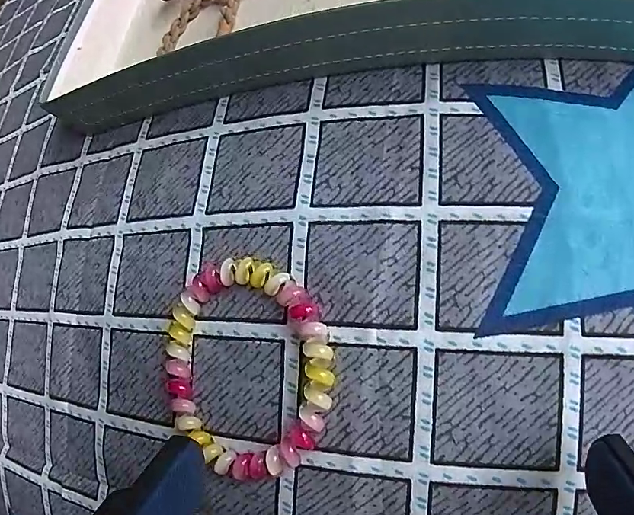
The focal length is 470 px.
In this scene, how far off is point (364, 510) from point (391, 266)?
0.07 m

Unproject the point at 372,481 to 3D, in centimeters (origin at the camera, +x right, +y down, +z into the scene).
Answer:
(1.5, 6.6, 12.6)

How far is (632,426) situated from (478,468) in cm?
4.7

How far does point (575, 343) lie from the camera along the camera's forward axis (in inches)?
4.54

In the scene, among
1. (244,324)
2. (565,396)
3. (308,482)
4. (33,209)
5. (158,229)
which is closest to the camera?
(565,396)

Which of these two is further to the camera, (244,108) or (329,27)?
(244,108)

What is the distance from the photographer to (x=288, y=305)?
0.15 m

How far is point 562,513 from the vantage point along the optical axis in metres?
0.10

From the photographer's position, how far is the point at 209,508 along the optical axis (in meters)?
0.14

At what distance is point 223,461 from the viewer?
0.14m

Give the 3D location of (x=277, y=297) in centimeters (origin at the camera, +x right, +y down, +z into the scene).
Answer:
(-1.2, 1.2, 14.7)

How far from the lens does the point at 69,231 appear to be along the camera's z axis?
0.664 feet

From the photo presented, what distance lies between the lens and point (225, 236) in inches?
6.59

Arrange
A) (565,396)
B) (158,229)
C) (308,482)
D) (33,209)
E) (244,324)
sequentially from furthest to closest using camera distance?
(33,209) → (158,229) → (244,324) → (308,482) → (565,396)

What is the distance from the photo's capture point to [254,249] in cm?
16.1

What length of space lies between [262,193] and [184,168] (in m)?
0.04

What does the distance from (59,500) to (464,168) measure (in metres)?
0.22

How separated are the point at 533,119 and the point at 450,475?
0.376 feet

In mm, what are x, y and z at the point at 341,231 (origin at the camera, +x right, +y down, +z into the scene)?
(8, -8, 150)

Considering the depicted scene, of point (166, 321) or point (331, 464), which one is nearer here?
point (331, 464)

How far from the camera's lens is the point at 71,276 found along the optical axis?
0.20 meters

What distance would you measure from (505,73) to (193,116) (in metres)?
0.13
